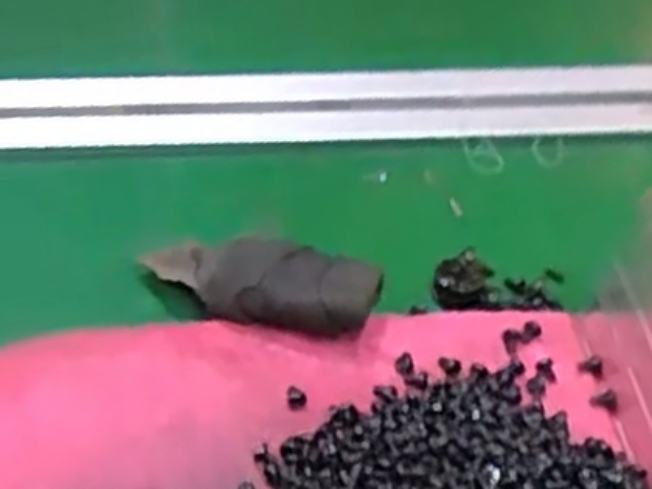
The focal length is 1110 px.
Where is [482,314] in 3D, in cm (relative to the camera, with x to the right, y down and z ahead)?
(4.4, 2.0, 32.6)

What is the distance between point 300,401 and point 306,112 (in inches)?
5.68

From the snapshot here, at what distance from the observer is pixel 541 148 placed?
0.390m

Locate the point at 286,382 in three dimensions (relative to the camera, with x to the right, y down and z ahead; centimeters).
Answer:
(-1.1, 3.7, 30.3)

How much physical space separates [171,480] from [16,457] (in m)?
0.041

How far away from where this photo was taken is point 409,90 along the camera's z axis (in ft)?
1.383

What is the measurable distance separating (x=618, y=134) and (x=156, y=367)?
0.643 feet

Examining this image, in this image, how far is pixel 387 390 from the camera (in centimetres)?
30.1

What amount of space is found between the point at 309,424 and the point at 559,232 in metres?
0.114

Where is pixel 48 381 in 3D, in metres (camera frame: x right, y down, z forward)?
(-0.075, 0.037, 0.298)

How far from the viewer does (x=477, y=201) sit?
36.8 cm

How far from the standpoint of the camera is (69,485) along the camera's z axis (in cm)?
27.6

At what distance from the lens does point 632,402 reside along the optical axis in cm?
30.7

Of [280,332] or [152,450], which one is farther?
[280,332]

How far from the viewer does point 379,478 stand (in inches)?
10.69

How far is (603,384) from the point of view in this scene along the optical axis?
0.311 metres

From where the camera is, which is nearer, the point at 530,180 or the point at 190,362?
the point at 190,362

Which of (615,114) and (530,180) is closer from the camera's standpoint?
(530,180)

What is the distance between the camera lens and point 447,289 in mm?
339

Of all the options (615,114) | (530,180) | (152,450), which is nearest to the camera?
(152,450)

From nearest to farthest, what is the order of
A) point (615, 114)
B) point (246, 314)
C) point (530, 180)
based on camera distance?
point (246, 314)
point (530, 180)
point (615, 114)

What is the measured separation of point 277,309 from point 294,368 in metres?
0.017

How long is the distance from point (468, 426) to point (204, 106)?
17.2cm
